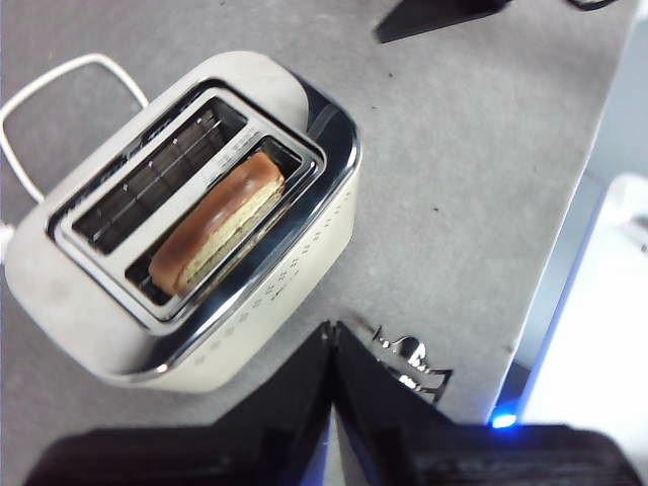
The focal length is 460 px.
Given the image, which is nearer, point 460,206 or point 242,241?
point 242,241

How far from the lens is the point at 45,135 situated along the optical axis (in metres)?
0.546

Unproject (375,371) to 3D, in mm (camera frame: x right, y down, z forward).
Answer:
(9, 27, 98)

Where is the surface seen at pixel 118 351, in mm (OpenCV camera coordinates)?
(-130, 66, 283)

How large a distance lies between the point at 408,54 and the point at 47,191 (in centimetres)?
46.3

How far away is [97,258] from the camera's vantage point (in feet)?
0.995

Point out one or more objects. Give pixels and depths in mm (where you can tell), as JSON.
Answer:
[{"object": "rack", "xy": [410, 358], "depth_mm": 463}, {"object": "bread", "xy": [218, 233], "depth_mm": 279}, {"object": "white power cable", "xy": [49, 77]}]

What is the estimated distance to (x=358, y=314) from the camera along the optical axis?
1.567 ft

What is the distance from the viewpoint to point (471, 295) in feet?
1.595

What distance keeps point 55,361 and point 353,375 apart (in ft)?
1.528

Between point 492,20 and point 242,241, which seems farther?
point 492,20

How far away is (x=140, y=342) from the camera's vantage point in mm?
285

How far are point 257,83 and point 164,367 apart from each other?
215 millimetres

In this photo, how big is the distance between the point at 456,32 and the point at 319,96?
1.148 ft

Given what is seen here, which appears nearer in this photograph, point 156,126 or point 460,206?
point 156,126

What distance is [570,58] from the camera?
592 mm

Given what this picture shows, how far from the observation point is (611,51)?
0.597 m

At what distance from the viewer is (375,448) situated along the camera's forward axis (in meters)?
0.070
